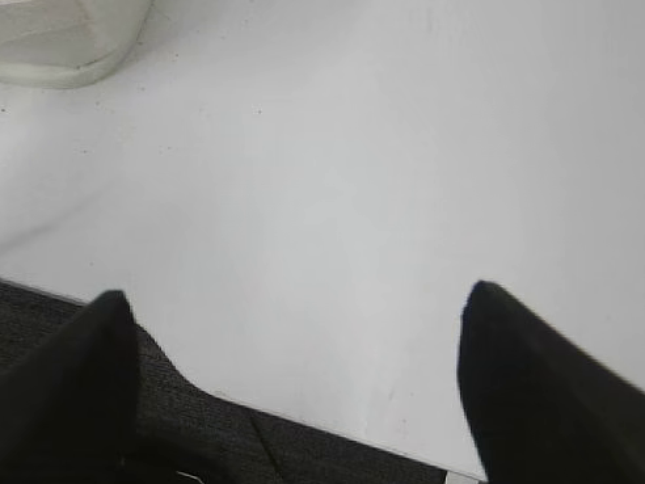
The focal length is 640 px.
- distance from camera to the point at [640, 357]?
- 31.8 cm
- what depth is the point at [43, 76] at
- 35.7 cm
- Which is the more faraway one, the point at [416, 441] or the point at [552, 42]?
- The point at [552, 42]
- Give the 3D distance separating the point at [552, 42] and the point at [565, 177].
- 8.7 cm
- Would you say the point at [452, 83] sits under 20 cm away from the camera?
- No
